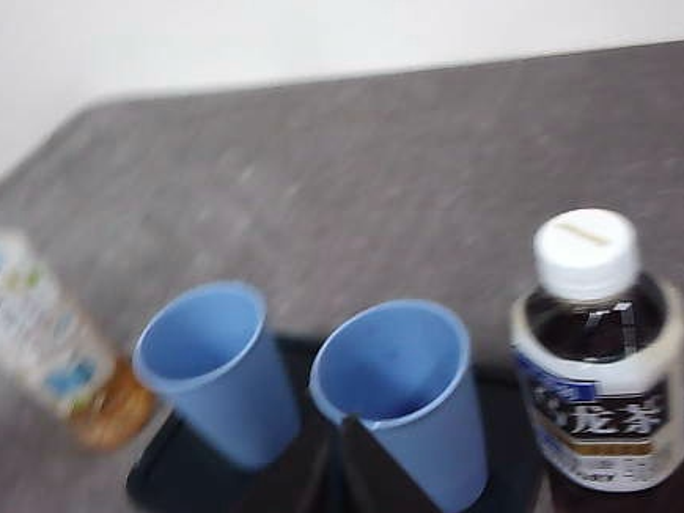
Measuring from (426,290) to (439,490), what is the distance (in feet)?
0.635

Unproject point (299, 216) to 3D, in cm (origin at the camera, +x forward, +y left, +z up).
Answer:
(66.7, 4.0, 3.8)

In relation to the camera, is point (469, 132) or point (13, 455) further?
point (469, 132)

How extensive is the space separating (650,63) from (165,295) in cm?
49.8

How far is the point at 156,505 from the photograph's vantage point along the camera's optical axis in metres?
0.464

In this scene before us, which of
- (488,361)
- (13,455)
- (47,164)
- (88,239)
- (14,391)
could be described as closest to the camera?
(488,361)

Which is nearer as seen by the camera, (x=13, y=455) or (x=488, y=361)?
(x=488, y=361)

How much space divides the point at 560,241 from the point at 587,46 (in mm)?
548

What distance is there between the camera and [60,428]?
0.553m

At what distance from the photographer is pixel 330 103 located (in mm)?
814

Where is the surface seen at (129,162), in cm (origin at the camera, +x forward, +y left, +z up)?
(86.4, 25.9, 11.4)

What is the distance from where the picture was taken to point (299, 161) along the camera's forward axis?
741mm

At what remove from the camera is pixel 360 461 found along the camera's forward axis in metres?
0.101

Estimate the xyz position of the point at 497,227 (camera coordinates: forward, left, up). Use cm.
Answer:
(57.2, -12.5, 2.3)

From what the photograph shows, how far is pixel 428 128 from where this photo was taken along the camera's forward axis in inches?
28.10

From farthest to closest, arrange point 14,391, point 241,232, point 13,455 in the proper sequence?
1. point 241,232
2. point 14,391
3. point 13,455

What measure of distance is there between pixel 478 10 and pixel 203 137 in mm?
345

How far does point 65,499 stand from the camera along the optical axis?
1.633 ft

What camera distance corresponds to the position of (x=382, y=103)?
0.778 meters

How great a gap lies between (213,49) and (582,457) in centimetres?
74.8

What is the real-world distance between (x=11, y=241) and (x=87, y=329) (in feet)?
0.262

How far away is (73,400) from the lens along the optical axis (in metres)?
0.484

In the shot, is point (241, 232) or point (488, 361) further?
point (241, 232)
